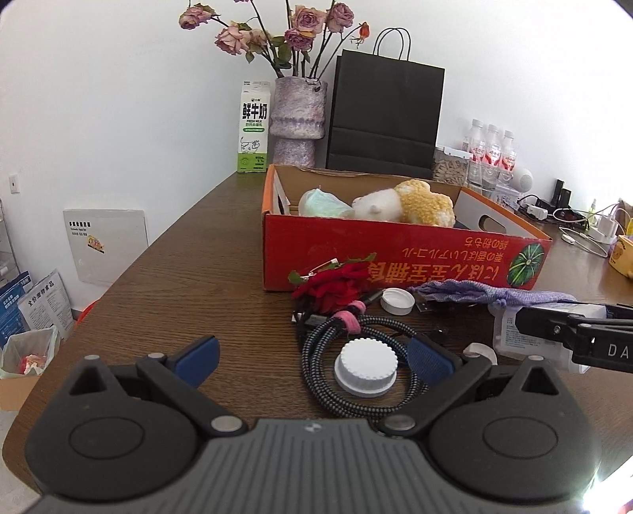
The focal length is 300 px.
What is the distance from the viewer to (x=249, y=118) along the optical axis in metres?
0.63

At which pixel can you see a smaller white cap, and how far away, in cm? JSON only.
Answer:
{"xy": [398, 301], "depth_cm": 24.7}

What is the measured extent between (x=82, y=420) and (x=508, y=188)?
875 mm

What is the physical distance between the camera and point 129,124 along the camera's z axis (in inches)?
27.91

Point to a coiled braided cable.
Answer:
(312, 366)

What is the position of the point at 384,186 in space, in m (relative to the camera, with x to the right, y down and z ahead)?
(0.111, -0.124, 0.445)

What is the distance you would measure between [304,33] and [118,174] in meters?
0.73

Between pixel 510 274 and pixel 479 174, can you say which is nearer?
pixel 510 274

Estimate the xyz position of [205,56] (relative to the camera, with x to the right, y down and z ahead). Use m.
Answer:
(-0.303, -0.577, 0.629)

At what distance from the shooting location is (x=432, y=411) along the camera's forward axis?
0.06 meters

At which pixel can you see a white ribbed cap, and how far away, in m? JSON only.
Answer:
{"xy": [366, 372], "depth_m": 0.167}

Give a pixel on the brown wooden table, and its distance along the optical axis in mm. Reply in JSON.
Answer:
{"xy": [178, 285], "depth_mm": 254}

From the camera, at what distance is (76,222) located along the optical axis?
851 mm

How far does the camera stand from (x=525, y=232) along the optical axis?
311 millimetres

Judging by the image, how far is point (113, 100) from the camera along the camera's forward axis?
666 mm

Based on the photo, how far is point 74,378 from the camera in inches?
2.51

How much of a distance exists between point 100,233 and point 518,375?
1.18m

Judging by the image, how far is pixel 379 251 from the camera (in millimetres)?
244

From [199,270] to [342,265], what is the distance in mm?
148

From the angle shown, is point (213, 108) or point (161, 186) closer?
point (213, 108)

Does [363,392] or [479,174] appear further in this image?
[479,174]
